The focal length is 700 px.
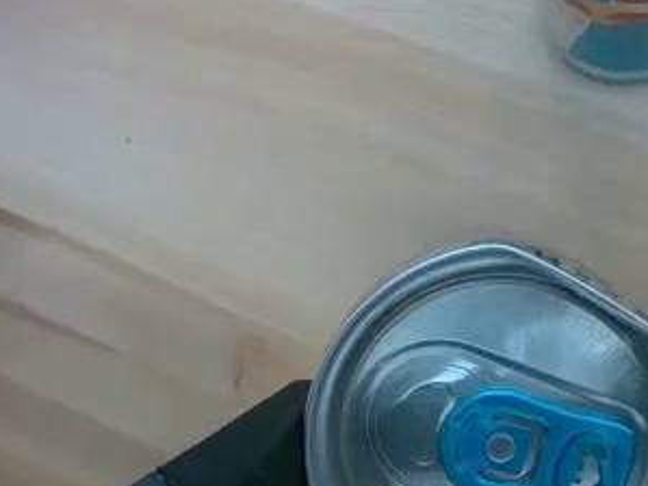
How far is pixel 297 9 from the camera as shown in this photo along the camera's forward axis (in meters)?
0.240

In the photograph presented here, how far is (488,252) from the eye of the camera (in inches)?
3.47

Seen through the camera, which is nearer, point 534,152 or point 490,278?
point 490,278

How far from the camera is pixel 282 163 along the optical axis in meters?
0.242

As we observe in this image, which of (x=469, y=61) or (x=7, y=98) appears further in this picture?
(x=7, y=98)

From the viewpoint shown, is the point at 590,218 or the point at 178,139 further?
the point at 178,139

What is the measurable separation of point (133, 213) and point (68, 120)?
0.041 metres

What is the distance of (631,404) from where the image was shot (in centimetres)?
8.5

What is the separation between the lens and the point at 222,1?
0.250 m

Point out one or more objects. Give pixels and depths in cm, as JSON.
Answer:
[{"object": "blue-tab can", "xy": [503, 432], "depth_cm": 8.6}]

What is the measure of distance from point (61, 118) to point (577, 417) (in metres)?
0.233

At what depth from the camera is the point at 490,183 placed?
21.8 centimetres

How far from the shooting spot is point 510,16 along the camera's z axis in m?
0.216

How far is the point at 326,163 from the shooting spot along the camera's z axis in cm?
23.7

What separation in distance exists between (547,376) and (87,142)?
0.715 ft

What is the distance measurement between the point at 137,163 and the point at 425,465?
0.640 ft

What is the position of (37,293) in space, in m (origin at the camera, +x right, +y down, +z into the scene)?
(-0.167, 0.031, 0.453)

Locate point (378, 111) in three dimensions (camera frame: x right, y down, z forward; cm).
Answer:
(1.8, -4.2, 23.1)
